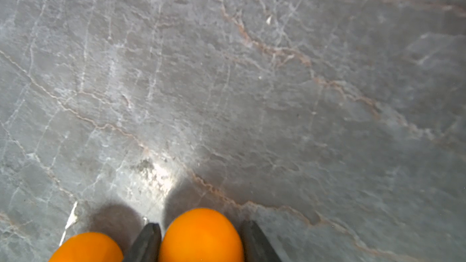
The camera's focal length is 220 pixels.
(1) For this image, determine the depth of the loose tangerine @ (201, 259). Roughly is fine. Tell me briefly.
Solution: 74 mm, roughly.
